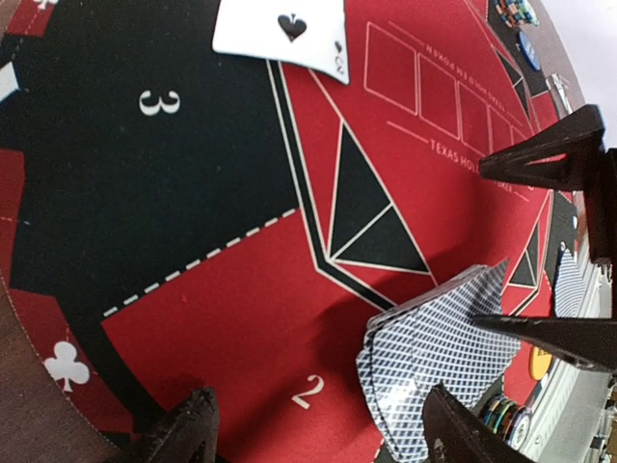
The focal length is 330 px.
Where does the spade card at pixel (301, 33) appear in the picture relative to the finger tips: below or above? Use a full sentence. In the picture, the spade card at pixel (301, 33) is above the finger tips.
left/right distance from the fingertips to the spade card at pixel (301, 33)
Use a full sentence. The left/right gap between the gripper fingers and the spade card at pixel (301, 33) measures 0.9 cm to the left.
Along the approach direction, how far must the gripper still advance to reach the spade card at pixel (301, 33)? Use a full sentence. Along the gripper's pointing direction, the spade card at pixel (301, 33) lies ahead of the fingertips by 7.6 cm.
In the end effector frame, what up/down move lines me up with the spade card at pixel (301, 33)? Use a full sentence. In the wrist camera image, the vertical offset of the spade card at pixel (301, 33) from the gripper's pointing line is 11.6 cm up.
